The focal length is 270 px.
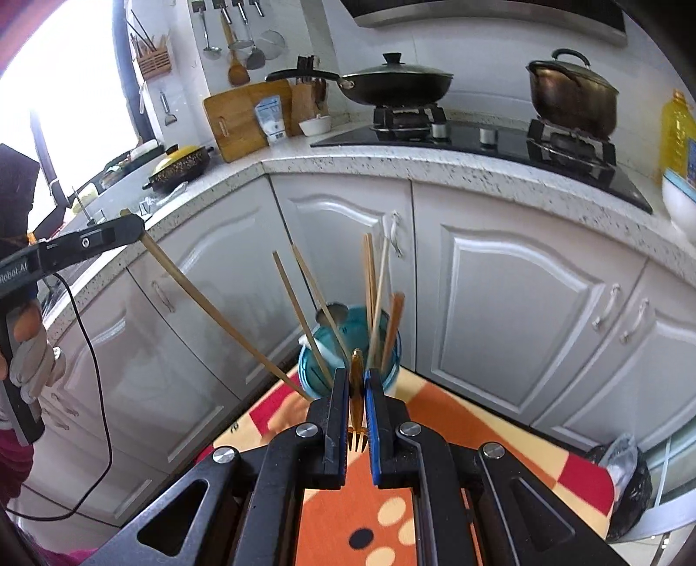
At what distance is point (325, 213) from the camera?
64.8cm

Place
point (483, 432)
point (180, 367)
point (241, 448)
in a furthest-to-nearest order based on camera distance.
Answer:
point (180, 367) → point (241, 448) → point (483, 432)

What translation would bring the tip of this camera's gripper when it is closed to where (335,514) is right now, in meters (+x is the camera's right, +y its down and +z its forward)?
(-0.021, 0.229, 0.143)

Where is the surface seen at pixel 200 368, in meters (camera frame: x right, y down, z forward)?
(-0.473, 0.186, 0.735)

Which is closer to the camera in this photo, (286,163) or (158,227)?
(158,227)

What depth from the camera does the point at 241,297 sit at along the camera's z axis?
0.781 m

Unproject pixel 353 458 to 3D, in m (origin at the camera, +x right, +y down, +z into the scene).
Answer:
(0.003, 0.204, 0.327)

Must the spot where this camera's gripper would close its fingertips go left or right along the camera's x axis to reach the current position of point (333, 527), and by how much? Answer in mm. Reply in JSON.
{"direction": "left", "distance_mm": 23}

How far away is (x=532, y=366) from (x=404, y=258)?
40.0 cm

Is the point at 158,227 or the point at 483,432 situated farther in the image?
the point at 158,227

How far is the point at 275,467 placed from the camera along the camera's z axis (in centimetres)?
6.1

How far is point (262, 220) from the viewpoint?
733 millimetres

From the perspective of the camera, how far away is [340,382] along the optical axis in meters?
0.108

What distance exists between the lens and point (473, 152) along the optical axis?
0.369 meters

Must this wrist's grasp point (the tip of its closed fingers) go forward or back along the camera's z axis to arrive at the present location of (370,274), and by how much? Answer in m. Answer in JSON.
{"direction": "forward", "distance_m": 0.167}

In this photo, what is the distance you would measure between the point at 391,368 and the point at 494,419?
0.188m

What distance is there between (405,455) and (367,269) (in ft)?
0.791

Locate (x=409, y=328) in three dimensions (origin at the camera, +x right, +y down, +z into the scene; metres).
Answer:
(0.166, 0.054, 0.748)

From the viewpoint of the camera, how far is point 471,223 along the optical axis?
0.415m

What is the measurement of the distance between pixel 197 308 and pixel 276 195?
15.67 inches

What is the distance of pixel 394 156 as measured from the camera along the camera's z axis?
398 millimetres

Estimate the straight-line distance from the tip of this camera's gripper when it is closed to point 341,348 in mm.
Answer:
213

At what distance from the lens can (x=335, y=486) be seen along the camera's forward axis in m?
0.066

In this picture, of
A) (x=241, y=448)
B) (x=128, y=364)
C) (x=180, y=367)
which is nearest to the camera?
(x=241, y=448)

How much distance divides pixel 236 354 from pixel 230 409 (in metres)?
0.247

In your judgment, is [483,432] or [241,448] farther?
[241,448]

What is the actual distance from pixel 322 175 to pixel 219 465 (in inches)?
23.81
